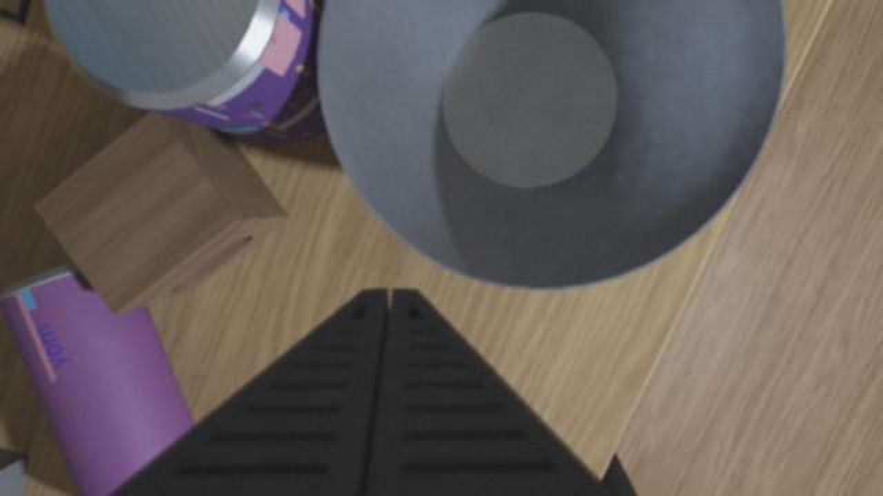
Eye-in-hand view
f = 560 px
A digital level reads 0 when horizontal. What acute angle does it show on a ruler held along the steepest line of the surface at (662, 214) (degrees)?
67
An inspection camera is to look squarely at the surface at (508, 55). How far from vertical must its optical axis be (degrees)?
0
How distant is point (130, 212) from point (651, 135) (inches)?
8
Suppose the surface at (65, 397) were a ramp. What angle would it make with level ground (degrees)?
0
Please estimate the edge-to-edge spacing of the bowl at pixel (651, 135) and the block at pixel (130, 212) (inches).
2
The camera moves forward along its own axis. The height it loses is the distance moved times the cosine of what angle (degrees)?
6
